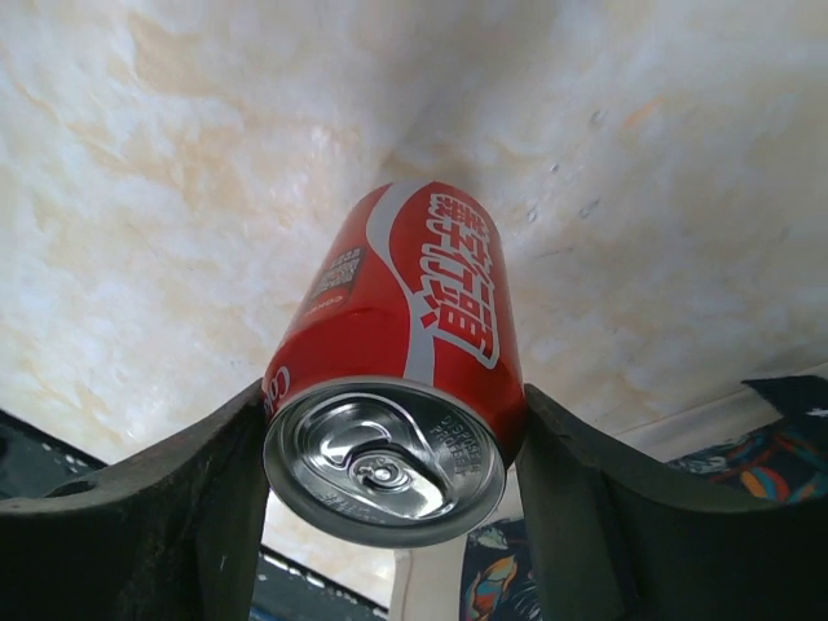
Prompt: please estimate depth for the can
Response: The camera sees the can at a depth of 10.6 cm.

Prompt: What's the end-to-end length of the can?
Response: The maximum extent of the can is roughly 11.3 cm.

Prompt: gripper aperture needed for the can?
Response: The real-world width of the can is close to 6.0 cm.

